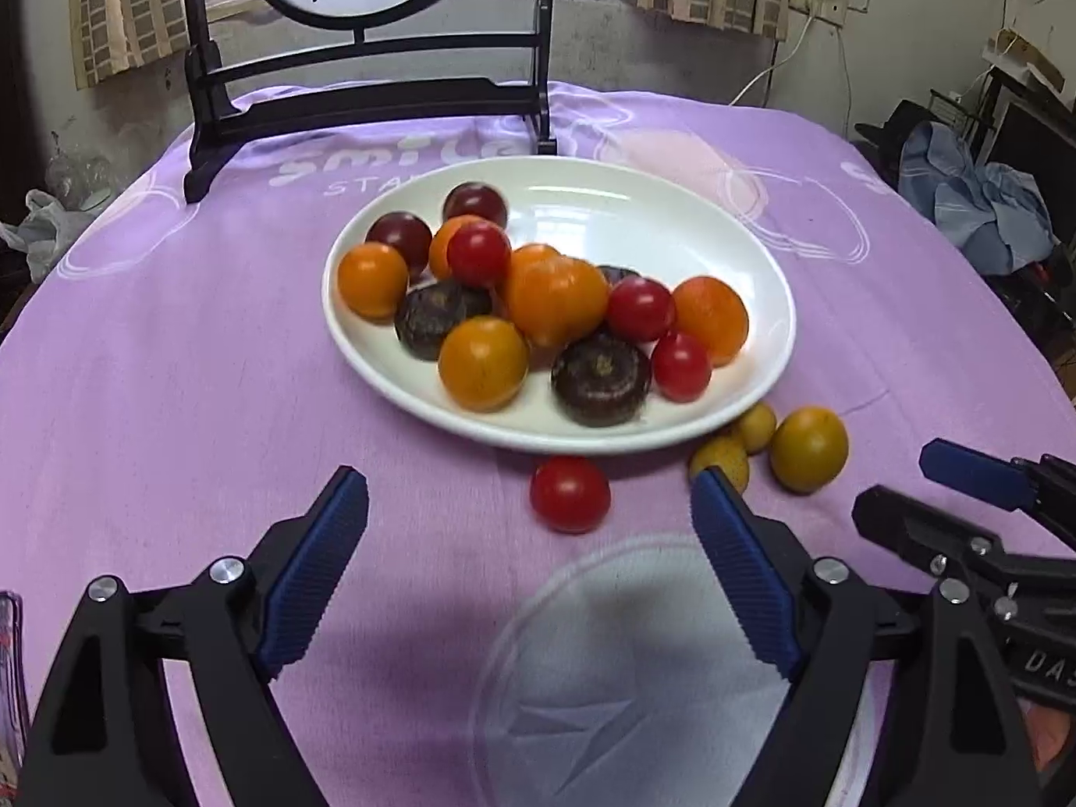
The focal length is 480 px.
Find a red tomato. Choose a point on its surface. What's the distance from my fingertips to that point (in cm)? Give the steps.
Where the fingertips would meet: pixel (526, 473), depth: about 13.1 cm
Red tomato: pixel (569, 495), depth: about 16.4 cm
Forward = object depth - fingertip depth = 16.4 - 13.1 = 3.3 cm
Right of the fingertips: about 1.5 cm
Down from the fingertips: about 1.7 cm
Straight-line distance = sqrt(forward^2 + right^2 + down^2) = sqrt(3.3^2 + 1.5^2 + 1.7^2) = 4.0 cm
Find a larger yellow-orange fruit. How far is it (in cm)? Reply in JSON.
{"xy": [809, 448], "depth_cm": 17.2}
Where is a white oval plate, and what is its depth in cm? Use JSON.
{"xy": [692, 210], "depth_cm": 30.9}
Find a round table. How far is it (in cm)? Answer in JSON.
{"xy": [146, 343], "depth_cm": 22.6}
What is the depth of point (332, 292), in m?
0.217
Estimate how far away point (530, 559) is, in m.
0.168
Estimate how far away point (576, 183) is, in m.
0.334
